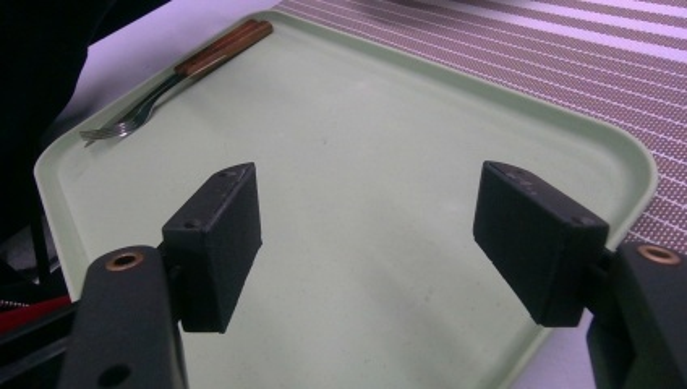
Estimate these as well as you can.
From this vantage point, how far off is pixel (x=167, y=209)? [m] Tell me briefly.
The camera is separated from pixel (x=167, y=209) by 0.24 metres.

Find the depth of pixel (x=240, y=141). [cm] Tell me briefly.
Pixel (x=240, y=141) is at a depth of 26 centimetres.

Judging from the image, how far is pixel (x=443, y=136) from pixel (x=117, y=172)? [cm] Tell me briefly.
The distance separating pixel (x=443, y=136) and pixel (x=117, y=172) is roughly 25 centimetres.

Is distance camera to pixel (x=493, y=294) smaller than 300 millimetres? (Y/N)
Y

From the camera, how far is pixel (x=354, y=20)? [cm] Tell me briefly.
The distance between the lens and pixel (x=354, y=20) is 34 centimetres.

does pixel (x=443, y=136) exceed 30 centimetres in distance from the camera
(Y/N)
N

